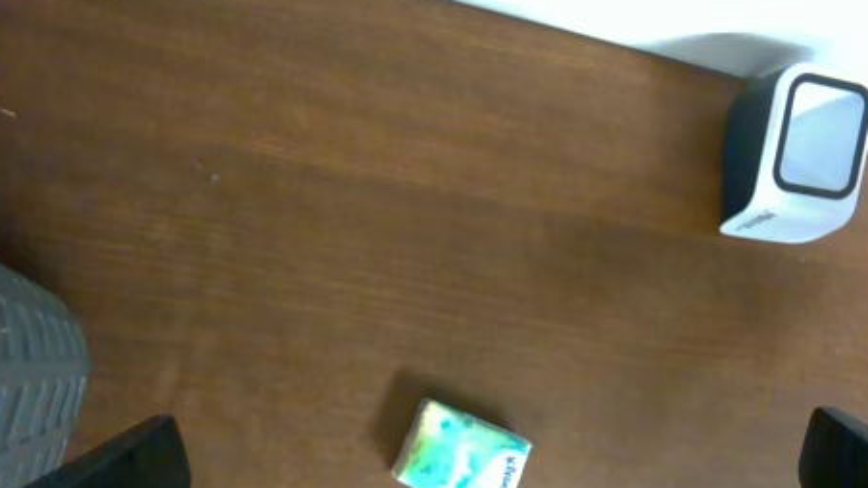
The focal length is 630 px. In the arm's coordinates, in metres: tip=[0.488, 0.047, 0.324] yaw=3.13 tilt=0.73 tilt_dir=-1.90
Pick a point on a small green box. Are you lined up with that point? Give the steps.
Small green box: at (461, 462)
Spot straight below the gripper: (360, 386)
Gap right in the image ≈ 0.063 m
Gap up in the image ≈ -0.044 m
Image right, in the arm's axes = (cos(yaw), sin(yaw)) = (cos(3.13), sin(3.13)) = (-1.000, 0.012)
Image up, in the arm's axes = (-sin(yaw), cos(yaw)) = (-0.012, -1.000)
Move = gap right · image right + gap up · image up = 0.063 · (-1.000, 0.012) + (-0.044) · (-0.012, -1.000) = (-0.062, 0.045) m
Goal = tip + move = (0.488, 0.047) + (-0.062, 0.045) = (0.426, 0.092) m
Length of the move = √((-0.062)² + 0.045²) = 0.077 m
Lined up (within 0.02 m)? 0.077 ≥ 0.02, so no
